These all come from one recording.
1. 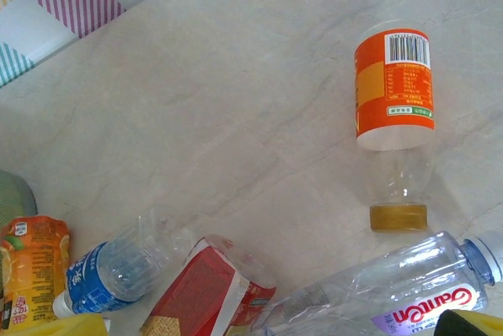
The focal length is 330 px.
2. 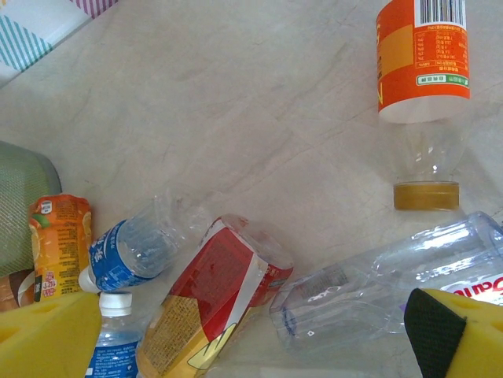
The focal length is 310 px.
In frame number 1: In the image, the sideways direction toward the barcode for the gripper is right.
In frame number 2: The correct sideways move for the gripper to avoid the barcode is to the left.
